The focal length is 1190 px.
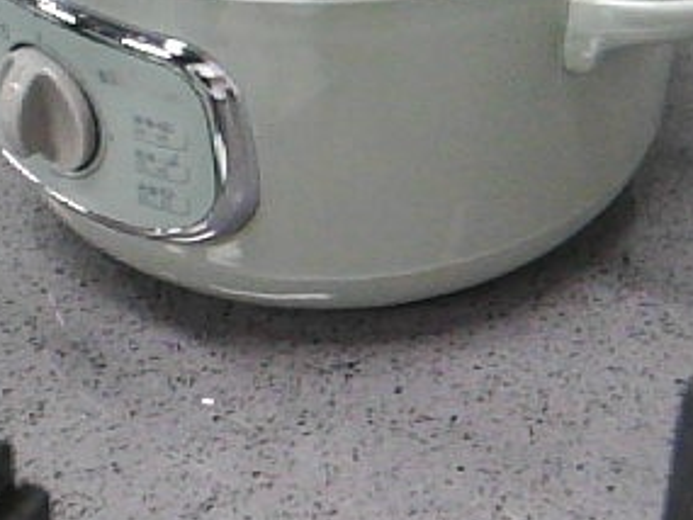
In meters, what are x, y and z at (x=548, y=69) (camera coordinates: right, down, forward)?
(0.057, -0.054, 0.336)

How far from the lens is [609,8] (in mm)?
321

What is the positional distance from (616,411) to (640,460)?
0.019 metres

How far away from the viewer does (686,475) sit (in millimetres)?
109

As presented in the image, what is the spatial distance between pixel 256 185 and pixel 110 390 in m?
0.092

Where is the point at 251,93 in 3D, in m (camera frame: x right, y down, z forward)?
(-0.026, -0.045, 0.322)

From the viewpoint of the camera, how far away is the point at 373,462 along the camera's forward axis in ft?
1.194

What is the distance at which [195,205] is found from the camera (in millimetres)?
346

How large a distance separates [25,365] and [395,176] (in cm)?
14.3

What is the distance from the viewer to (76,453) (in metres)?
0.368

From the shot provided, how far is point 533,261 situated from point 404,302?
0.051 metres

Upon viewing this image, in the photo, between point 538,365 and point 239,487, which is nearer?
point 239,487

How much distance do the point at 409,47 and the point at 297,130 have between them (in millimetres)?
39

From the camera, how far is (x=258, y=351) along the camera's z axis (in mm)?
397

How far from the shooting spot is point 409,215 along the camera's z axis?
0.354 m

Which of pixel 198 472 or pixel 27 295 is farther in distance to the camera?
pixel 27 295

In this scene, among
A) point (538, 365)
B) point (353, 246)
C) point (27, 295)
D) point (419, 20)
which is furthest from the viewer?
point (27, 295)

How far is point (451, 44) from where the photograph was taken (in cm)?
31.8

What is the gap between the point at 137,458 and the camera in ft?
1.202

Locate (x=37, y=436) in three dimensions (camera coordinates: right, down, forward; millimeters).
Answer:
(-95, 54, 373)

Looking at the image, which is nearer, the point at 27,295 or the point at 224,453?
the point at 224,453

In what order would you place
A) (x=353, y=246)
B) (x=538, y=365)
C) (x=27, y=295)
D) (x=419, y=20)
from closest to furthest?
1. (x=419, y=20)
2. (x=353, y=246)
3. (x=538, y=365)
4. (x=27, y=295)

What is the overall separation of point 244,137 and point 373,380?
100mm
